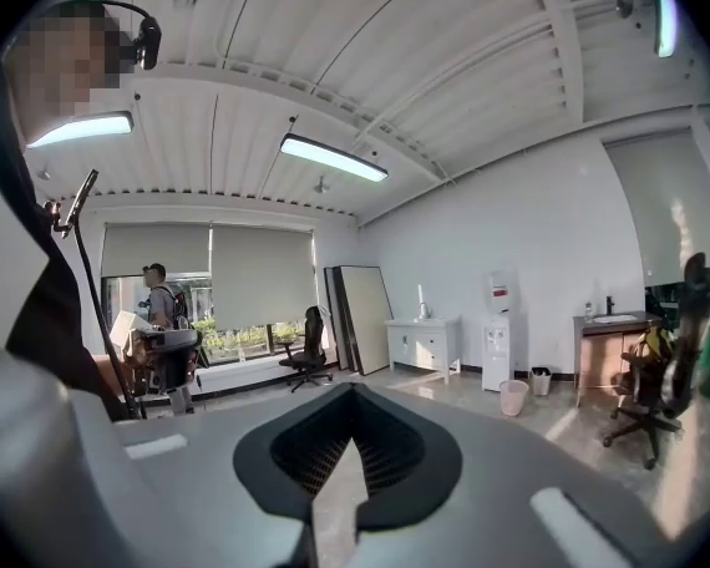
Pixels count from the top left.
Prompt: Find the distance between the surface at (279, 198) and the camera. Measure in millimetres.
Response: 2904 mm.

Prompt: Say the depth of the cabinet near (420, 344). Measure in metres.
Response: 2.497 m.

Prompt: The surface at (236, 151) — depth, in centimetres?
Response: 168.8 cm.

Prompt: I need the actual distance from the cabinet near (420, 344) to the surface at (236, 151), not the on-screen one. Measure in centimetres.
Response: 338.2 cm.

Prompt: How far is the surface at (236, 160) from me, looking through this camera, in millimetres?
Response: 1821 mm.

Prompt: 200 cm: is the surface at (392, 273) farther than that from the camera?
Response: Yes.

